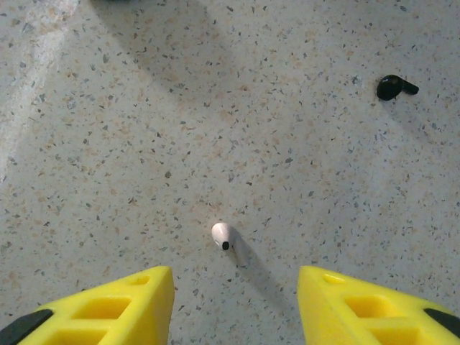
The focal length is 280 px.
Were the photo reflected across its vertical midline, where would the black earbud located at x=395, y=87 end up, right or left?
left
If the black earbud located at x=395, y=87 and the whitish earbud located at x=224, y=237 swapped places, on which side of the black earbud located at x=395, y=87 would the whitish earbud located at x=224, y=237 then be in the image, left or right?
right
